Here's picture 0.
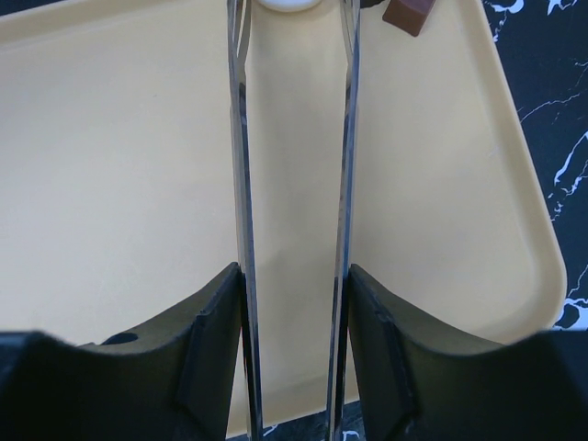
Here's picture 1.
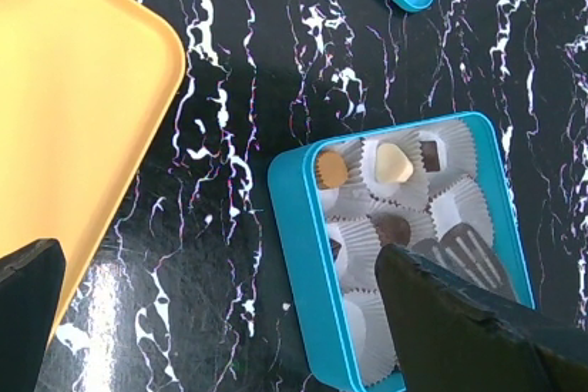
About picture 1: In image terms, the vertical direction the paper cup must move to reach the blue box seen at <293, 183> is up.
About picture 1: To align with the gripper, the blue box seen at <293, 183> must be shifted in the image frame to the left.
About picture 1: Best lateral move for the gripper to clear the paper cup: left.
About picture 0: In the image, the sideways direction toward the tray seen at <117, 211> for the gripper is left.
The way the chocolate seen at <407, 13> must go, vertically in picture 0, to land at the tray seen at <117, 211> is down.
